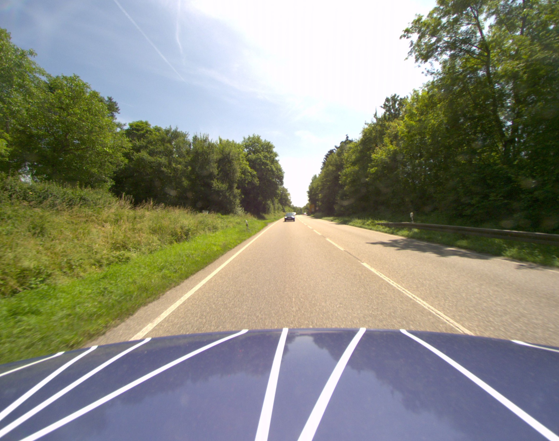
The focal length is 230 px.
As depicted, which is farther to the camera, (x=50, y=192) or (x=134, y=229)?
(x=50, y=192)

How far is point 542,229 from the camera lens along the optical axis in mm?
8937

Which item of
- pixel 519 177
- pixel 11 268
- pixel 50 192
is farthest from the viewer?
pixel 50 192

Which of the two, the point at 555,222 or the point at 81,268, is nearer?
the point at 81,268

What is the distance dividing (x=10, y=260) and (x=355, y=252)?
9626mm

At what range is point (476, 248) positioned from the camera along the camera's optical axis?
806 centimetres

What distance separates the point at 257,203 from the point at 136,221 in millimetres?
38807

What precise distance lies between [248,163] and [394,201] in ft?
88.4

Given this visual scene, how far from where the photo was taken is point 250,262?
7719 millimetres

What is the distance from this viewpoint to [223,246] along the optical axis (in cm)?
1056

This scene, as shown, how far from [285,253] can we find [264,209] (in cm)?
5390

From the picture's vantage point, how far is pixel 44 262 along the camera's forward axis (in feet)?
19.7

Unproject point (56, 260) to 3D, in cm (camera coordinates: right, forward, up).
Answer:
(-588, 625, -104)

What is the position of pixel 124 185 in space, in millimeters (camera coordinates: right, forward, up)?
(-18642, 27972, 4282)

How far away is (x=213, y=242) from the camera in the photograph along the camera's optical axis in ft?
38.9

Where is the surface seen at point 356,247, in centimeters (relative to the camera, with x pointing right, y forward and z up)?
(336, 996, -118)

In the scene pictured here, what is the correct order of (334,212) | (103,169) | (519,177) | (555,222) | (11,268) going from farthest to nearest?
1. (334,212)
2. (103,169)
3. (519,177)
4. (555,222)
5. (11,268)

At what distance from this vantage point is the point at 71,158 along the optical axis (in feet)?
60.9

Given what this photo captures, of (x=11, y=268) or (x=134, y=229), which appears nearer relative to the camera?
(x=11, y=268)

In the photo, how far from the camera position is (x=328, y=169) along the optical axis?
5498cm

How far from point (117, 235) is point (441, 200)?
19.3m

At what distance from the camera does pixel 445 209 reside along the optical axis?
16488mm

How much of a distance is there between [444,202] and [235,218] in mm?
22828
